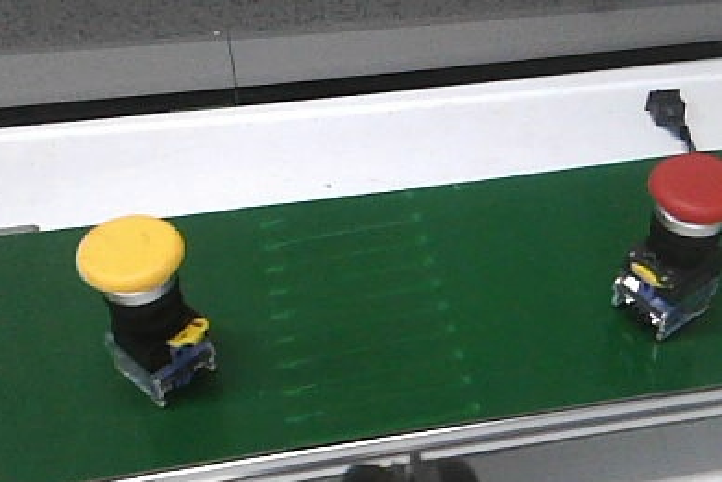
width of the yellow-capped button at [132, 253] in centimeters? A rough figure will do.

In reality, the yellow-capped button at [132, 253] is 4 centimeters wide.

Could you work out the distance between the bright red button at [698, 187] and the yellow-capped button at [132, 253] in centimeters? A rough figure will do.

The distance from the bright red button at [698, 187] to the yellow-capped button at [132, 253] is 22 centimeters.

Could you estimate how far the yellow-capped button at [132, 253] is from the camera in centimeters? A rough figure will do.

The yellow-capped button at [132, 253] appears at a camera distance of 33 centimeters.

